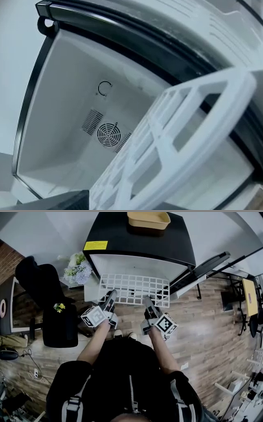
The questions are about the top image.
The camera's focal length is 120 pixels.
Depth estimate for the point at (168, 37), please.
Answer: 122 millimeters
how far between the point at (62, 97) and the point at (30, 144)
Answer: 141 millimeters
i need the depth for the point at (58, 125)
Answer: 299 millimeters
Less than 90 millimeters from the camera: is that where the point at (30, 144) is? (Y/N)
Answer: N
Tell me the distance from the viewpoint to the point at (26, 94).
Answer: 176 millimeters
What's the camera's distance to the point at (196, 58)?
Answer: 120 millimeters
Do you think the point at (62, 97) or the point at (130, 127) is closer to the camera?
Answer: the point at (62, 97)
